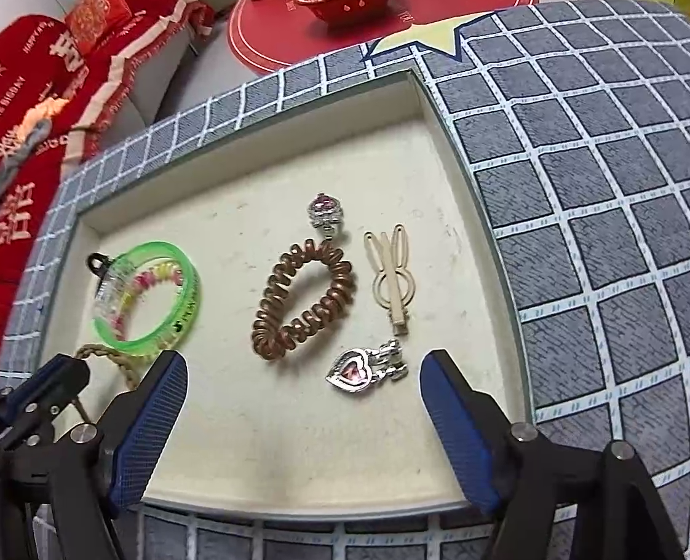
**Question:** closer to camera: the point at 100,112 or the point at 435,401?
A: the point at 435,401 B: the point at 100,112
**Answer:** A

**Question:** Estimate how far from the lens the point at 134,425 is.
A: 7.4 cm B: 16.0 cm
**Answer:** A

**Question:** The point at 328,543 to the point at 548,96, how far?
A: 106.3 cm B: 26.7 cm C: 42.3 cm D: 67.1 cm
**Answer:** B

**Question:** Seen from the camera, which is farther off, the point at 548,96 or the point at 328,543?
A: the point at 328,543 B: the point at 548,96
**Answer:** B

**Question:** What's the depth of the point at 549,83 in this frame?
A: 4.6 cm B: 19.7 cm C: 9.5 cm
**Answer:** B

**Question:** Depth of the point at 463,384 from the viewer?
A: 9.9 cm B: 20.9 cm C: 44.1 cm D: 4.7 cm
**Answer:** A

**Question:** How far does the point at 134,425 sit from the point at 435,401?
A: 5.5 cm B: 8.3 cm
**Answer:** B

**Question:** Now find how far the point at 463,384 is from the point at 100,112.
A: 75.4 cm B: 219.9 cm C: 375.5 cm D: 128.7 cm
**Answer:** D

